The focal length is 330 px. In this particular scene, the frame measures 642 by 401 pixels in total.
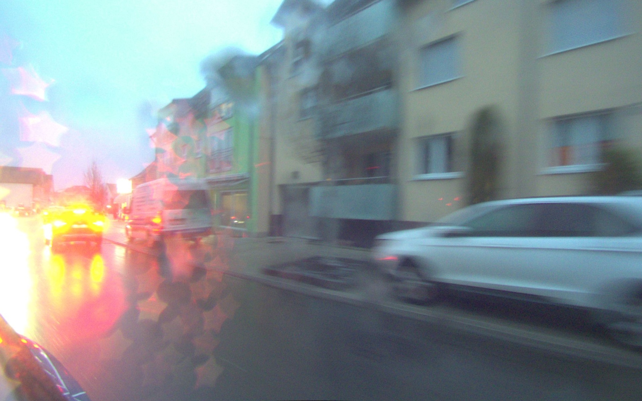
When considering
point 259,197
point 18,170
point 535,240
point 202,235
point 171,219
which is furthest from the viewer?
point 18,170

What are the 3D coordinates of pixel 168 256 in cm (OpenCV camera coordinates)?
(-500, 188, 1127)

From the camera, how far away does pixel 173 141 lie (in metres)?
24.3

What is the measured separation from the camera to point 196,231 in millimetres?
12513

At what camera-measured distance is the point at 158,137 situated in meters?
27.5

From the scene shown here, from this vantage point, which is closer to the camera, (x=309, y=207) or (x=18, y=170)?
(x=309, y=207)

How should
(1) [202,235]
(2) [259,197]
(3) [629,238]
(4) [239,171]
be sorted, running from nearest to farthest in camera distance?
(3) [629,238] < (1) [202,235] < (2) [259,197] < (4) [239,171]

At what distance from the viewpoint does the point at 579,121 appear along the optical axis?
7.61 m

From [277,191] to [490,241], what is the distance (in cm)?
1181

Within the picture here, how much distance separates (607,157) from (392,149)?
22.8 ft

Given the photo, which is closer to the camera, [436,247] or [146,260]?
[436,247]

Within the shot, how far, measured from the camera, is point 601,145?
6.75m

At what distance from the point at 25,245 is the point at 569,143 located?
765 inches

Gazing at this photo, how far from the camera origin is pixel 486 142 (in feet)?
26.6

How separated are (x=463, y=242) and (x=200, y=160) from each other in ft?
60.5

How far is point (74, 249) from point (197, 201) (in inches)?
204

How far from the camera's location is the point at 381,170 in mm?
13352

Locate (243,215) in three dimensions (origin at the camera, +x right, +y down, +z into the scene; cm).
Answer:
(-350, 73, 1605)

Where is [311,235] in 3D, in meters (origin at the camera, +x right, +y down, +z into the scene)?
(-0.20, 1.48, 14.21)

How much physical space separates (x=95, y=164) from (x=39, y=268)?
34.4 meters

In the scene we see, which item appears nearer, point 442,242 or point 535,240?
point 535,240

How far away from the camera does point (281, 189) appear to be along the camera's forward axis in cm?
1561

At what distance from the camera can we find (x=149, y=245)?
12900 mm
